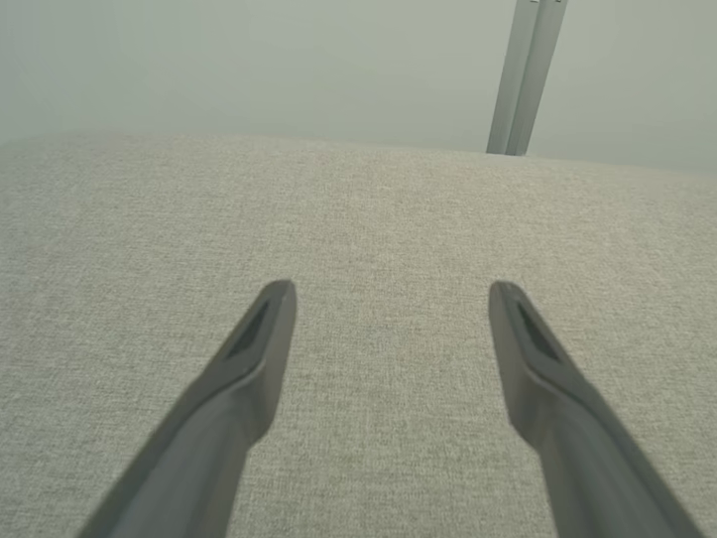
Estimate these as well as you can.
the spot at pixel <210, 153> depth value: 38.2 cm
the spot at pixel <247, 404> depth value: 8.4 cm
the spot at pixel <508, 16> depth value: 62.8 cm
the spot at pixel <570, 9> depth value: 61.7 cm
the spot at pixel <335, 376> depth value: 21.0 cm
